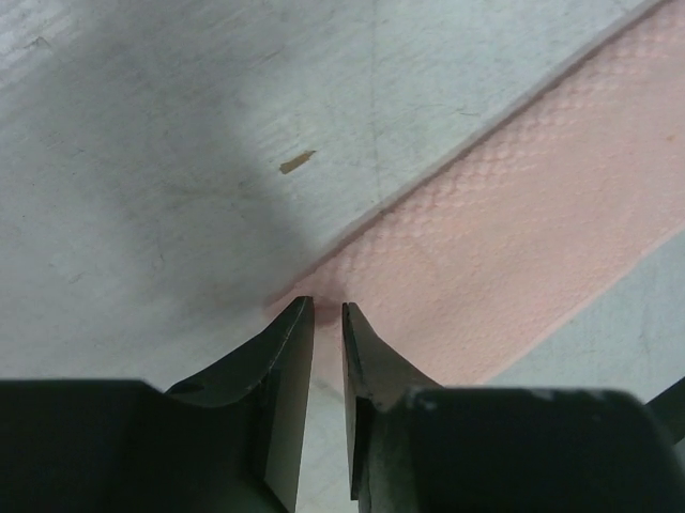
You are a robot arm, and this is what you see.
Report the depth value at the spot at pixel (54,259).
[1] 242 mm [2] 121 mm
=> 2
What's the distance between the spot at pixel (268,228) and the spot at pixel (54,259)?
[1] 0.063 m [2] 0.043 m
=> 1
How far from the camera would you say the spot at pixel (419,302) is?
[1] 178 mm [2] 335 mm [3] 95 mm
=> 1
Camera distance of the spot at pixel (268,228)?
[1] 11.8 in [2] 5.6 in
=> 2
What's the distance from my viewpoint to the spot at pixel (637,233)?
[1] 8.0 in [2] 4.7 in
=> 1
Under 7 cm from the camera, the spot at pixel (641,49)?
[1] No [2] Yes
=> 1
